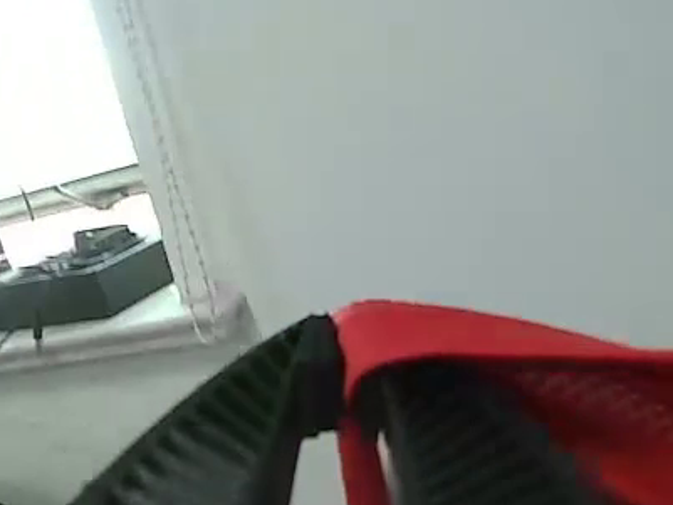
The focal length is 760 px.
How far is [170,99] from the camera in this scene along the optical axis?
614 mm

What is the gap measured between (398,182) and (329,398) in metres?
0.463

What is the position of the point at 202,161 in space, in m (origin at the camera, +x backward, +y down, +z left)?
(-0.624, -0.074, 0.109)

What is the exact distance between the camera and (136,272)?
0.727 m

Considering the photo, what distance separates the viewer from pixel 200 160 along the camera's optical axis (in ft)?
2.048

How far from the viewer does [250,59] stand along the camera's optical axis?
582 millimetres

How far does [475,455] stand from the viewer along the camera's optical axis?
9.9 centimetres

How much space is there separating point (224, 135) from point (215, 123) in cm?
1.1

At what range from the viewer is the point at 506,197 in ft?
1.826

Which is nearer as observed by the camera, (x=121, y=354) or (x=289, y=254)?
(x=289, y=254)

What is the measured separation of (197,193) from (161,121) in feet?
0.212

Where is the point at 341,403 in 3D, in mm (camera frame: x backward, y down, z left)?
(-126, 25, -1)

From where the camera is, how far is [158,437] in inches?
4.02

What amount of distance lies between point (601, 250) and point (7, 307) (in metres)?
0.556

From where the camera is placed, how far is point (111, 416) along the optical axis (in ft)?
2.452

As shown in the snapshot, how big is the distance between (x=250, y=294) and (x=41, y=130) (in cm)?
79.8

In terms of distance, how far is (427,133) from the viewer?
0.559 m

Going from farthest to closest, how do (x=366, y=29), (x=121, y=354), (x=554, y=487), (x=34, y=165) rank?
(x=34, y=165)
(x=121, y=354)
(x=366, y=29)
(x=554, y=487)

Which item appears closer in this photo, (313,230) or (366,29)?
(366,29)

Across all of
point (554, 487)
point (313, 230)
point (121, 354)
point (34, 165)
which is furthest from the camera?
point (34, 165)

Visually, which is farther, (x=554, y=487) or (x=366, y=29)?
(x=366, y=29)

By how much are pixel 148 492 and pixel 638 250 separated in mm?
509

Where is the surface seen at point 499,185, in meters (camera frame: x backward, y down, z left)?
(-0.555, -0.050, -0.121)
